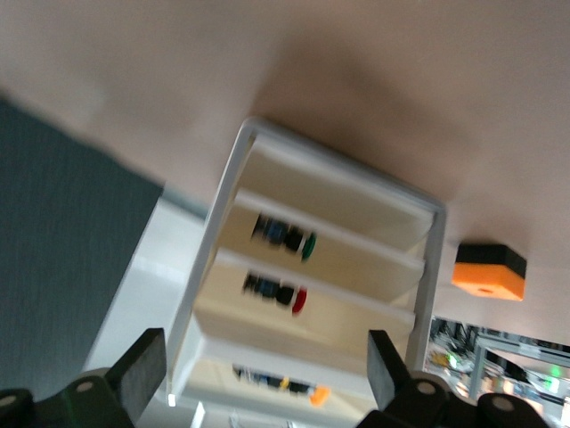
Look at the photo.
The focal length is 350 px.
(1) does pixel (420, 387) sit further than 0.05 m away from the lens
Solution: yes
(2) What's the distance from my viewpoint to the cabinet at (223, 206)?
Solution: 35.4 cm
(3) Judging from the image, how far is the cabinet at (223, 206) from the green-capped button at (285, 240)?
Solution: 10.6 cm
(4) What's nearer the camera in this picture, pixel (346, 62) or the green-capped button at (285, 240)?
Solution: pixel (346, 62)
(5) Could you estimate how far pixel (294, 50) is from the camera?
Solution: 27.5 cm
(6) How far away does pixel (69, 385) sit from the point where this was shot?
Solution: 10.8 cm
